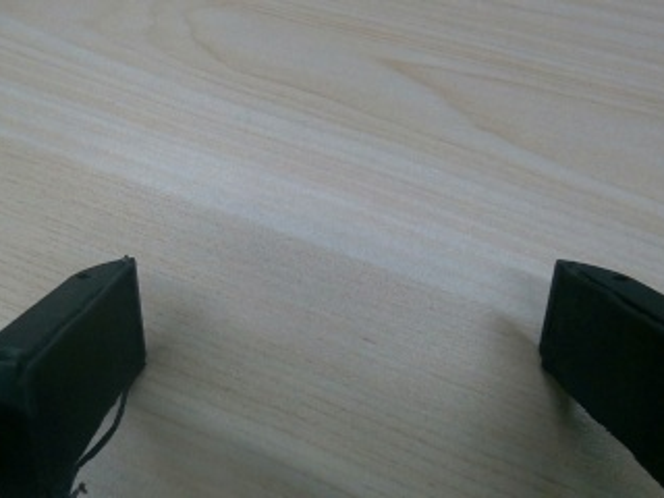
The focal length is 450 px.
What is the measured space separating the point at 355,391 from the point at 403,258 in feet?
0.113

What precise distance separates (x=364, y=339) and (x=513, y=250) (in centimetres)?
4.5

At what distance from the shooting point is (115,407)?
0.302 feet

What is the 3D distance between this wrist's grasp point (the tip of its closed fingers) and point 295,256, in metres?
0.011

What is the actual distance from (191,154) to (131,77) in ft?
0.124

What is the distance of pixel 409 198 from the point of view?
12.1 cm

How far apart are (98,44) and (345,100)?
0.276 feet

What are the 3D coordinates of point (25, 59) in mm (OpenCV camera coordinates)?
(-99, -62, 138)

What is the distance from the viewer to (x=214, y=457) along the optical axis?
89mm

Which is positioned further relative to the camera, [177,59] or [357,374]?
[177,59]

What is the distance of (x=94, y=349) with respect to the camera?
66 millimetres

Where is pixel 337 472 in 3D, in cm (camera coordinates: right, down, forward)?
(0.1, 4.4, 9.0)

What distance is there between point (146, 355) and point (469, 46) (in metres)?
0.135

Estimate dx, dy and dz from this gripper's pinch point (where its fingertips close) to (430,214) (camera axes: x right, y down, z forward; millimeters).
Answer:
(25, -15, 6)

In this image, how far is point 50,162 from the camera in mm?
120

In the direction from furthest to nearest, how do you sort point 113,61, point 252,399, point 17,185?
point 113,61 → point 17,185 → point 252,399

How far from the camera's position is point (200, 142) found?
0.126 metres

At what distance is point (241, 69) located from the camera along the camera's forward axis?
14.0 cm

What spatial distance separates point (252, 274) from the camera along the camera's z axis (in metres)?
0.108

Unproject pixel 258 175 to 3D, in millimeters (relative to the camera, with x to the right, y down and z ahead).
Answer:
(-20, -20, 122)

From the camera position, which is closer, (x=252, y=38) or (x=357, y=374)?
(x=357, y=374)

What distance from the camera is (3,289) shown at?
0.335 feet

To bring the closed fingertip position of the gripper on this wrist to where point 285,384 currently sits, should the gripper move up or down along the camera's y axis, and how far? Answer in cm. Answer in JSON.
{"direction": "down", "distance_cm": 2.3}

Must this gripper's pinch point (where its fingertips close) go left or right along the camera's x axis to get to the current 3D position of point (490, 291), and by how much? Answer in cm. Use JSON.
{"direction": "right", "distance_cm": 3.7}

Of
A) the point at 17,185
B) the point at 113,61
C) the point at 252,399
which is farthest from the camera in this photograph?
the point at 113,61

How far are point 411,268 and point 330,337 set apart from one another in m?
0.026
